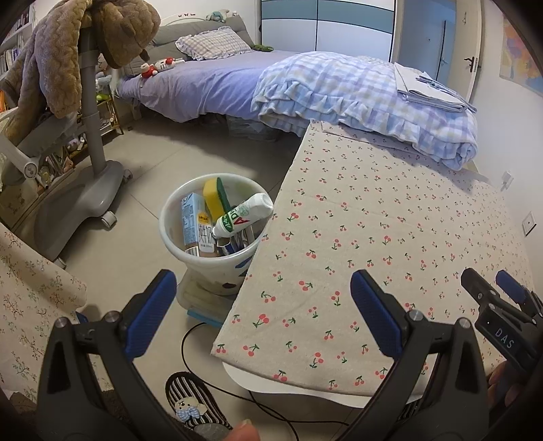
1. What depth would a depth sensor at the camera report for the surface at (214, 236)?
~34.9 cm
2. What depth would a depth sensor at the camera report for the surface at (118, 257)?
~58.8 cm
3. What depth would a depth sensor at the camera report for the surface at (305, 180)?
~36.3 cm
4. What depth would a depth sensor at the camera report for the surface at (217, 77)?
~73.8 cm
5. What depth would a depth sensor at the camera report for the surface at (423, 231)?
~28.7 cm
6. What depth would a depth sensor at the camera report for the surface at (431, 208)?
~32.5 cm
